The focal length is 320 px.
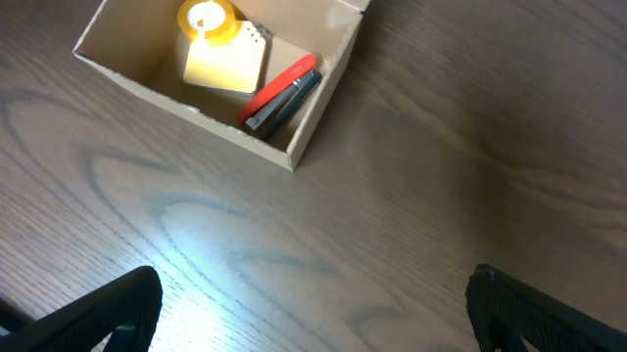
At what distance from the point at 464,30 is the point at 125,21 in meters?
0.354

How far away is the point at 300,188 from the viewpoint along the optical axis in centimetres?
33.8

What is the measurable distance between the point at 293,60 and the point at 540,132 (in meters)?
0.287

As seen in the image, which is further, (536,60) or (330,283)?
(536,60)

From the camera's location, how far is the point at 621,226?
343 millimetres

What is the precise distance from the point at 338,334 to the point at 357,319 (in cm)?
2.4

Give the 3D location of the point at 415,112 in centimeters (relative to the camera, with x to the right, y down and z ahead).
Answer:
(11.7, -6.8, 35.1)

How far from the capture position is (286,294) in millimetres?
324

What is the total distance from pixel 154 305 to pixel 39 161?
0.344 metres

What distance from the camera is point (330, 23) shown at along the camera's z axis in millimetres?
290

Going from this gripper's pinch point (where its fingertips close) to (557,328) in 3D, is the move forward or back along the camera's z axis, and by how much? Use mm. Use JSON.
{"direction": "back", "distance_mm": 33}

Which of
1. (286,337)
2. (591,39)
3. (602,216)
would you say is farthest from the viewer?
(591,39)

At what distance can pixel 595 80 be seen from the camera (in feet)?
1.189

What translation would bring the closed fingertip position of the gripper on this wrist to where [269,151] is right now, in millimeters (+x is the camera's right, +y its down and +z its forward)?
(-33, -54, 168)

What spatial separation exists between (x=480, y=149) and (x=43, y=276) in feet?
1.567

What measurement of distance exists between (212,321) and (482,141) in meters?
0.345

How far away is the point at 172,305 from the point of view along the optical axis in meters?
0.320

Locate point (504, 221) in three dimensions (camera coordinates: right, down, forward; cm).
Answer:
(20.8, 5.1, 34.0)

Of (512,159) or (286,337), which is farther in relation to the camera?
(512,159)

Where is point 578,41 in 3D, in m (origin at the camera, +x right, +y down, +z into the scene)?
(0.313, -0.156, 0.368)

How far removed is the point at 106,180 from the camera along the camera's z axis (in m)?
0.332

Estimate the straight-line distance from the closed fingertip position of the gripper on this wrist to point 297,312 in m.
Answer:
0.252

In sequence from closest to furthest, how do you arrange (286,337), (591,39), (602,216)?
(286,337) < (602,216) < (591,39)

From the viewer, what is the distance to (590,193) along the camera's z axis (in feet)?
1.136

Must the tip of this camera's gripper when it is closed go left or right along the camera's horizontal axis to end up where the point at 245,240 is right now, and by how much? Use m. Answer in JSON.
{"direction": "left", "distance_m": 0.067}

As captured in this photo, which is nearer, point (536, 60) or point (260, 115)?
point (260, 115)

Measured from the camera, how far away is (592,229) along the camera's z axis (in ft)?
1.120
